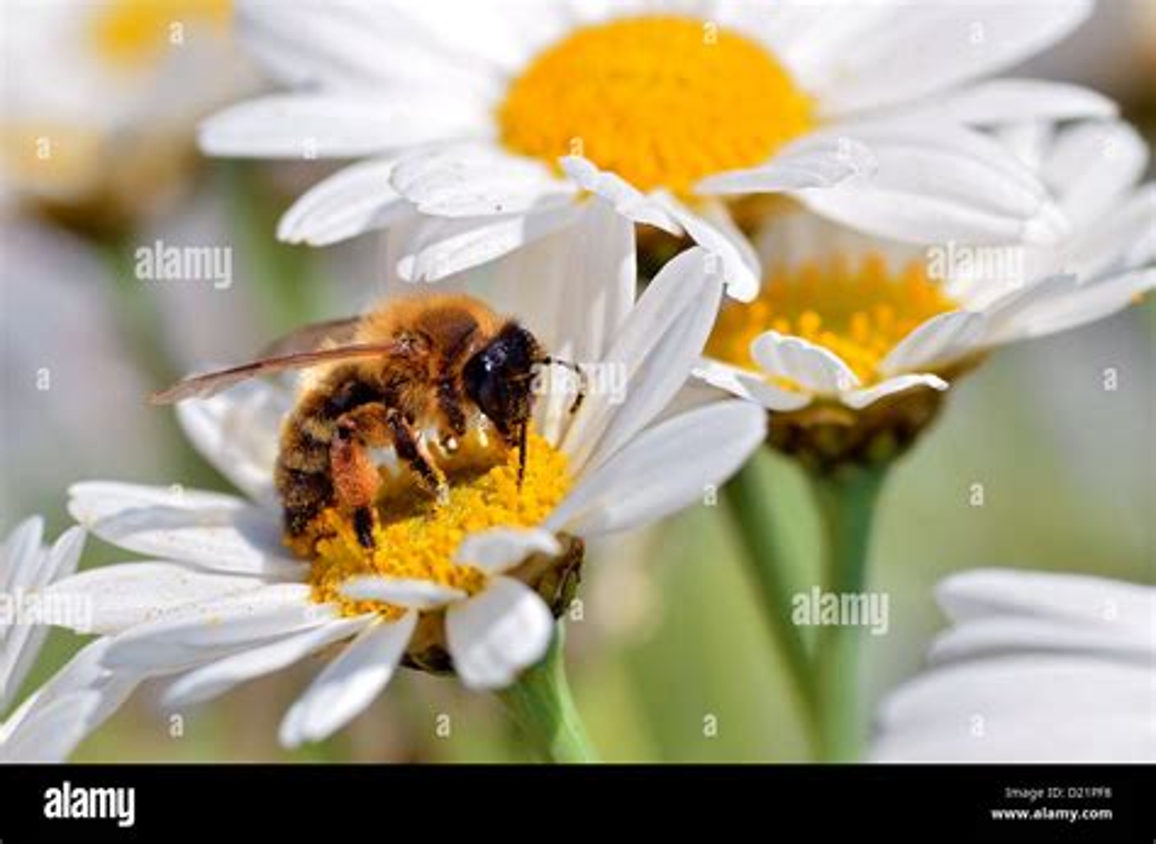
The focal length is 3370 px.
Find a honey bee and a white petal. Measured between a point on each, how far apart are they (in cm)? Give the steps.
Honey bee: at (391, 396), depth ≈ 12.2 cm
White petal: at (337, 125), depth ≈ 13.5 cm
Gap in the image plane ≈ 1.1 cm
Depth gap = 13.5 - 12.2 = 1.3 cm
Distance = sqrt(gap in the image plane^2 + depth gap^2) = sqrt(1.1^2 + 1.3^2) = 1.7 cm
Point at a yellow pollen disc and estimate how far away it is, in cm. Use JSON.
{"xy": [654, 101], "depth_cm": 12.9}
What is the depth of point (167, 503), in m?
0.126
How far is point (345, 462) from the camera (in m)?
0.121
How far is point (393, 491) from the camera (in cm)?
12.3
